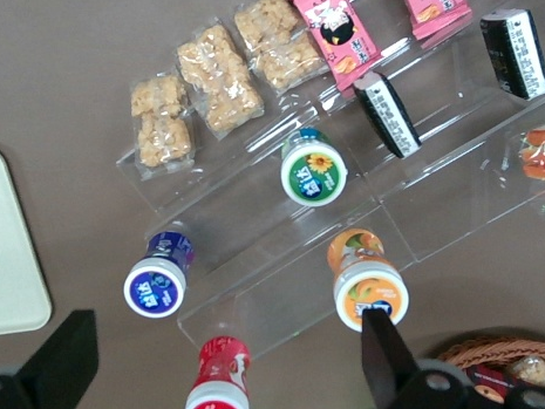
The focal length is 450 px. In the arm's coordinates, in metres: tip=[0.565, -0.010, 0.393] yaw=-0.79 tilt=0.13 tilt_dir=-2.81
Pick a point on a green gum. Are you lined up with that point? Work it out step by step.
Green gum: pixel (312, 170)
Where the gripper would land: (273, 121)
Gap right in the picture ≈ 0.038 m
Gap up in the picture ≈ -0.015 m
Picture right, in the arm's axes = (cos(yaw), sin(yaw)) = (cos(-0.79), sin(-0.79)) = (0.704, -0.710)
Picture up, in the arm's axes = (-sin(yaw), cos(yaw)) = (0.710, 0.704)
Move = gap right × picture right + gap up × picture up = 0.038 × (0.704, -0.710) + (-0.015) × (0.710, 0.704) = (0.016, -0.038) m
Goal = tip + move = (0.565, -0.010) + (0.016, -0.038) = (0.581, -0.048) m
Distance to move = √(0.016² + (-0.038)²) = 0.041 m
Lined up (within 0.02 m)? 0.041 ≥ 0.02, so no
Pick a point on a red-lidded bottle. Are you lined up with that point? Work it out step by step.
Red-lidded bottle: pixel (216, 403)
Where the gripper would land: (273, 121)
Gap right in the picture ≈ -0.042 m
Gap up in the picture ≈ -0.199 m
Picture right, in the arm's axes = (cos(yaw), sin(yaw)) = (cos(-0.79), sin(-0.79)) = (0.704, -0.710)
Picture up, in the arm's axes = (-sin(yaw), cos(yaw)) = (0.710, 0.704)
Move = gap right × picture right + gap up × picture up = -0.042 × (0.704, -0.710) + (-0.199) × (0.710, 0.704) = (-0.171, -0.110) m
Goal = tip + move = (0.565, -0.010) + (-0.171, -0.110) = (0.394, -0.120) m
Distance to move = √((-0.171)² + (-0.110)²) = 0.203 m
Lined up (within 0.02 m)? 0.203 ≥ 0.02, so no
